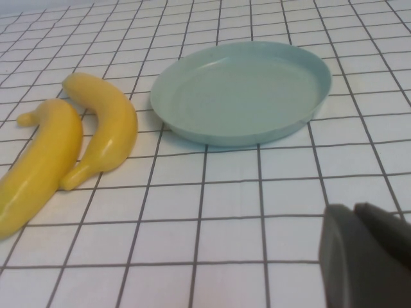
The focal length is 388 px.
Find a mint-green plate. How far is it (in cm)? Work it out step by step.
Pixel: (244, 90)
Opposite edges: (151, 104), (331, 84)
Size in the image = √((331 − 151)² + (104 − 84)²) = 181 px
True size ≈ 19.9 cm
Depth = focal length × true size ÷ size in the image = 388 × 19.9 ÷ 181 = 42.7 cm
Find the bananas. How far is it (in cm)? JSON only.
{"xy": [38, 161], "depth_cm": 35.6}
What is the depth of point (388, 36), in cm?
53.5
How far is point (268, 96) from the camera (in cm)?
45.2
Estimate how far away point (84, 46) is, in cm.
67.4
